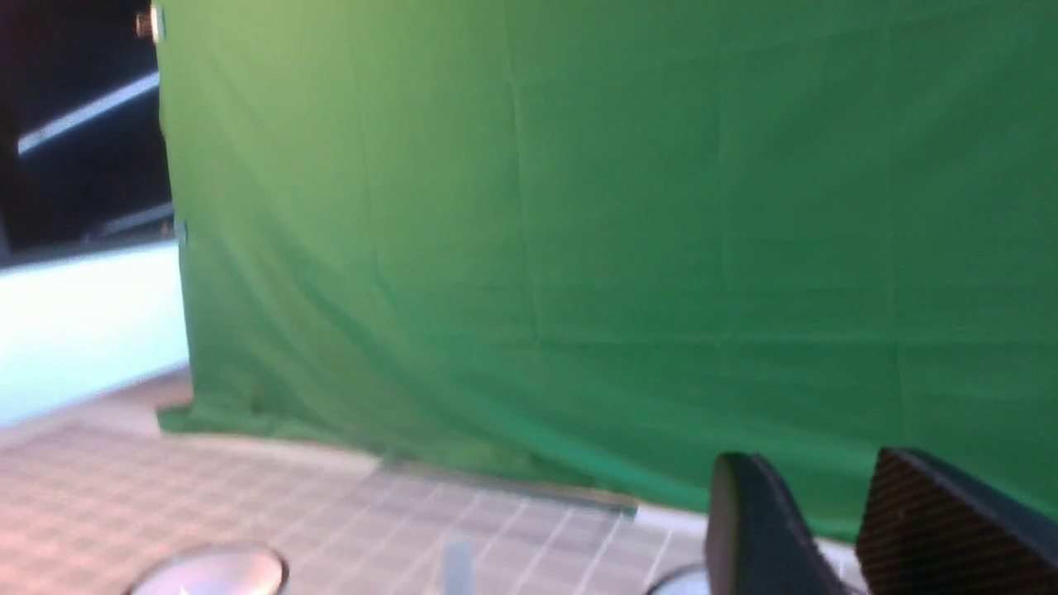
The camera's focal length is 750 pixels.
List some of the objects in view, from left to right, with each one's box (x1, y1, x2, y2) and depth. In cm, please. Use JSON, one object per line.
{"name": "light blue object", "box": [0, 241, 188, 427], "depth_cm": 115.7}
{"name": "green cloth backdrop", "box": [159, 0, 1058, 539], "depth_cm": 70.5}

